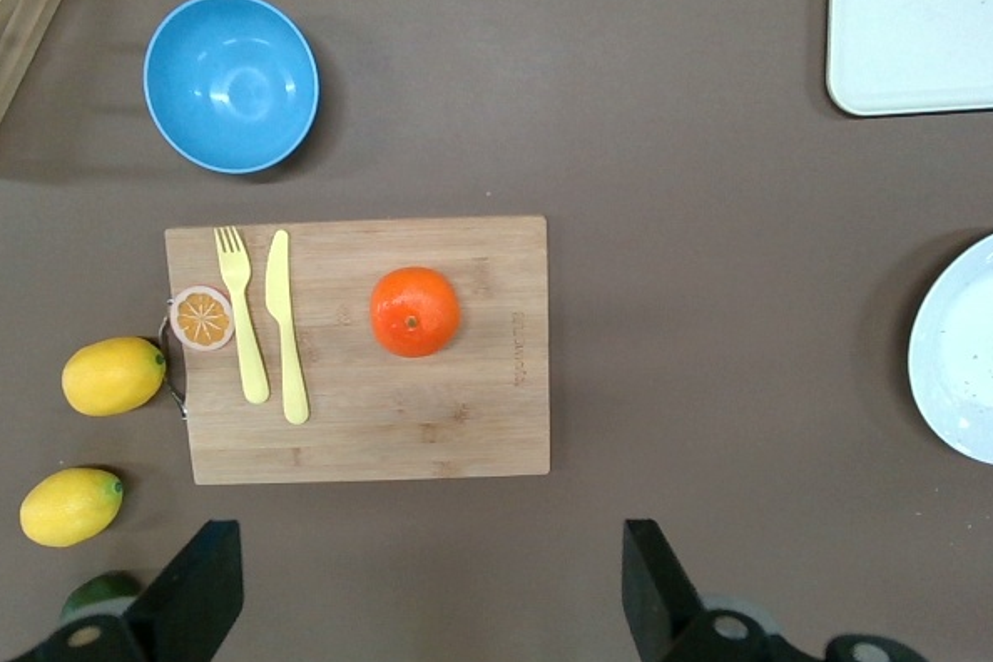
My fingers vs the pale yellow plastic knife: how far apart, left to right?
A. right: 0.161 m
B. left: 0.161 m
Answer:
B
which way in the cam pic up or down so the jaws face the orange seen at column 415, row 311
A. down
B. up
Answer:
B
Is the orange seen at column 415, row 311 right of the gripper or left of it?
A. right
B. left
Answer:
B
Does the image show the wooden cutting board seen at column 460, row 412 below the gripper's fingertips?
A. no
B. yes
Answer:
A
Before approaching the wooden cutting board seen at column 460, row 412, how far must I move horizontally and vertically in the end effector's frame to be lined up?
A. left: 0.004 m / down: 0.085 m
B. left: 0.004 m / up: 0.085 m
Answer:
A
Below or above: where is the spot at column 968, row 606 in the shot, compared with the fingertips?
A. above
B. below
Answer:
B
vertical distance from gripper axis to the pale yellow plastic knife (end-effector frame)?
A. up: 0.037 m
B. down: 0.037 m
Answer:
A
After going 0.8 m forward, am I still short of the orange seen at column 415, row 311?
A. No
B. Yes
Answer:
A
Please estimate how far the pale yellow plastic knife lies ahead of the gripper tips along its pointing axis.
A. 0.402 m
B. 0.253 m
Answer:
A
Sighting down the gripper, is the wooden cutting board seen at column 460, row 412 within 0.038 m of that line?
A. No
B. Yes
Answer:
A
